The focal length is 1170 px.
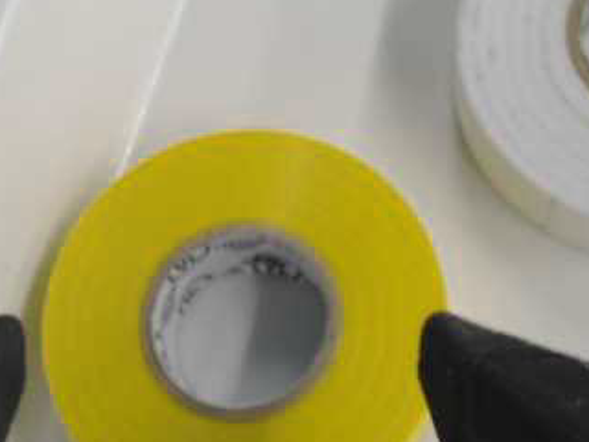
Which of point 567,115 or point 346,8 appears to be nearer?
point 567,115

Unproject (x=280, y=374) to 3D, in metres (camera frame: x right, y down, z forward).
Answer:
(-0.003, 0.029, 0.220)

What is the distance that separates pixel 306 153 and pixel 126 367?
0.173 feet

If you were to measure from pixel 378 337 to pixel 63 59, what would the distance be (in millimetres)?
81

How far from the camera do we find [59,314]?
0.722ft

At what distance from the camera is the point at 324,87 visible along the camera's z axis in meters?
0.24

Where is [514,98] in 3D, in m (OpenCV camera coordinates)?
(0.040, -0.022, 0.221)

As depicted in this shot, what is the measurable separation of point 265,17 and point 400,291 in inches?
2.79

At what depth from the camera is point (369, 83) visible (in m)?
0.24

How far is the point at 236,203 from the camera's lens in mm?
223

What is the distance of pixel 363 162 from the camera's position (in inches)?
8.78

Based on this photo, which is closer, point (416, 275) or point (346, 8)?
point (416, 275)

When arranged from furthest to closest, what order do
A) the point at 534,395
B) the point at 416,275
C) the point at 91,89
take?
the point at 91,89 > the point at 416,275 > the point at 534,395

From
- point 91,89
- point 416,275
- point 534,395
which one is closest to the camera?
point 534,395

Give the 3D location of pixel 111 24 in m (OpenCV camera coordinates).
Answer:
(-0.037, -0.040, 0.240)

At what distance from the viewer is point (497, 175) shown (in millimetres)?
226

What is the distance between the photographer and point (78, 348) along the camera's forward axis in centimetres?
21.8

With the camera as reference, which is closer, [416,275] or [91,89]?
[416,275]

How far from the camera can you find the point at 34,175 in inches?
8.82

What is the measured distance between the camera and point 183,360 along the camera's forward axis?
0.722 ft

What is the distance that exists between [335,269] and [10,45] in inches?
2.85

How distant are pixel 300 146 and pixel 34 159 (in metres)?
0.05

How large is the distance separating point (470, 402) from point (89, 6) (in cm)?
12.8
